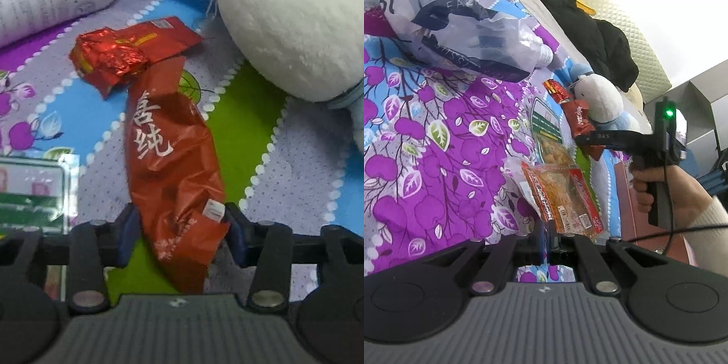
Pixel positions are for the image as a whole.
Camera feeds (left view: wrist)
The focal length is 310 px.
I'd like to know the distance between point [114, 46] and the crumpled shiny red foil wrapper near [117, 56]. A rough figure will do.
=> Roughly 1 cm.
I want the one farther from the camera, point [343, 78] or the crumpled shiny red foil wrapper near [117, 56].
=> The farther one is the crumpled shiny red foil wrapper near [117, 56].
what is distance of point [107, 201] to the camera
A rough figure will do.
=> Around 17 cm.
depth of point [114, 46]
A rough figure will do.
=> Looks like 19 cm.
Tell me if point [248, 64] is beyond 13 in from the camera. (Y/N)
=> N.
